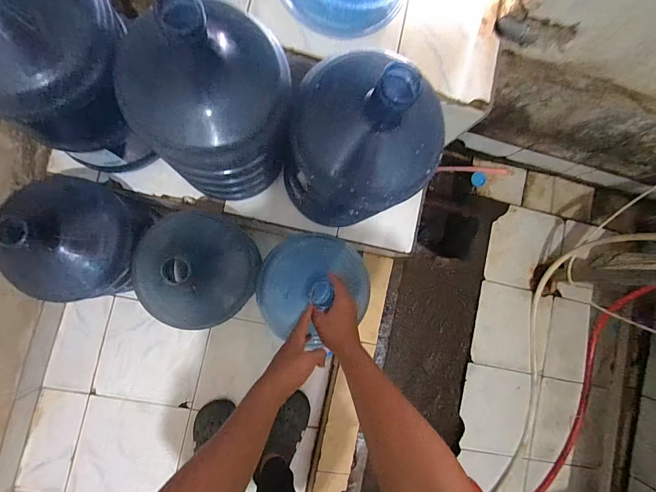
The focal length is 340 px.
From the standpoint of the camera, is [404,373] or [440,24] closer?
[440,24]

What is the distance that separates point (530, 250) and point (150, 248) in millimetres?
1234

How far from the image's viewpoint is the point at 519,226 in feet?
4.047

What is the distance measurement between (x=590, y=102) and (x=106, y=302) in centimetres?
144.2

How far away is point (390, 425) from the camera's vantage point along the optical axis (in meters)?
0.408

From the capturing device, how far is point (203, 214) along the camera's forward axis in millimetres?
756

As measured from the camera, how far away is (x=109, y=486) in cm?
96.9

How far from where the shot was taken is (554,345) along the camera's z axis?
1.249 metres

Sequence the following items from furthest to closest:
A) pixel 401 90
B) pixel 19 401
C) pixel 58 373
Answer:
pixel 58 373, pixel 19 401, pixel 401 90

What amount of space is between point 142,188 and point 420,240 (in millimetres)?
1041

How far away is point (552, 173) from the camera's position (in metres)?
1.276

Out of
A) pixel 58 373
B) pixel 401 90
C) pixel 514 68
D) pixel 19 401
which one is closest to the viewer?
pixel 401 90

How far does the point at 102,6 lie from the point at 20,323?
773 mm

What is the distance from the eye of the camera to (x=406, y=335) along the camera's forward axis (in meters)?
1.163

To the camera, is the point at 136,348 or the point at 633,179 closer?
the point at 136,348

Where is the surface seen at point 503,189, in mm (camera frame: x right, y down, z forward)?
(669, -214, 1295)

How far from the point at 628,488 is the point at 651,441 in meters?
0.190

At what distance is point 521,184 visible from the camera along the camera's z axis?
4.260 ft

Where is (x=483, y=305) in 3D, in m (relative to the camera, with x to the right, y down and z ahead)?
(0.561, 0.216, 1.227)

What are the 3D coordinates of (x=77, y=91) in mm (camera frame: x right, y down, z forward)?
(-370, -227, 501)

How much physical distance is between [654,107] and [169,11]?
1.100 metres

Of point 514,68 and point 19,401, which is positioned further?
point 19,401

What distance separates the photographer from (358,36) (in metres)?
0.655
